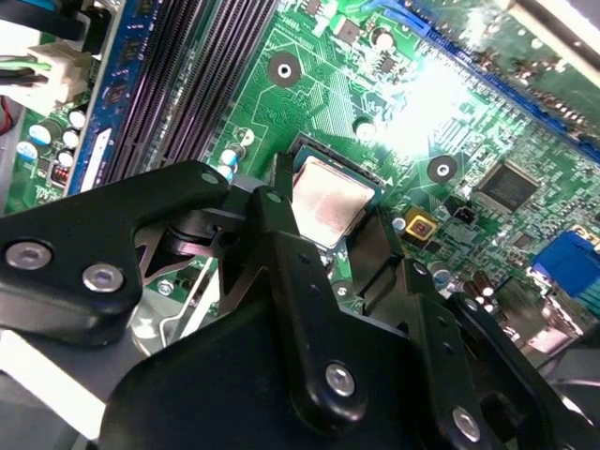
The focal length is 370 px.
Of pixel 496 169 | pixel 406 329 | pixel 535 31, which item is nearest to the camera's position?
pixel 535 31

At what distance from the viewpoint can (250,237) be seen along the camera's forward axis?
4.10 inches

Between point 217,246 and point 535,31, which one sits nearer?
point 535,31

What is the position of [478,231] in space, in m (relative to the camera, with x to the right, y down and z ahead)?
(0.082, 0.004, 0.168)

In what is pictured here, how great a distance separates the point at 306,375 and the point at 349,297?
13.0cm

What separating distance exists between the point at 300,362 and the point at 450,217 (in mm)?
124

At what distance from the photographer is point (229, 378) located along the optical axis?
0.199 feet

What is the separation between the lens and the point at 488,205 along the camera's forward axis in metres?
0.161

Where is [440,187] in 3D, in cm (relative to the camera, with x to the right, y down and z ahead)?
(6.0, -1.5, 15.7)

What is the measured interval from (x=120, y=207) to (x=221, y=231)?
0.104ft

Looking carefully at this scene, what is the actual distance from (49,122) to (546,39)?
0.517ft

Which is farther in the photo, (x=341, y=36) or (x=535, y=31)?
(x=341, y=36)

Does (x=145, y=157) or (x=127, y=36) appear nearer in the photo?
(x=127, y=36)

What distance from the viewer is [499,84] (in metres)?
0.127

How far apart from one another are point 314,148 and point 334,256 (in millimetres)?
54

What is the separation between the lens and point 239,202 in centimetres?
11.4

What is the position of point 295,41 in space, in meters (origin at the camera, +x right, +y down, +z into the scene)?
(-0.001, -0.064, 0.130)

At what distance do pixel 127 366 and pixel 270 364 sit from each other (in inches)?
0.96

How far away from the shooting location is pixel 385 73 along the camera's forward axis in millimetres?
135

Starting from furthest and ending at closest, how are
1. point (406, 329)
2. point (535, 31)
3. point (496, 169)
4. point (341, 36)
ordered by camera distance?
1. point (496, 169)
2. point (341, 36)
3. point (406, 329)
4. point (535, 31)

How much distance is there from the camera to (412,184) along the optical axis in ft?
0.515

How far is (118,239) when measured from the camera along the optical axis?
0.240 ft

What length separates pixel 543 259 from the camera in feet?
0.560
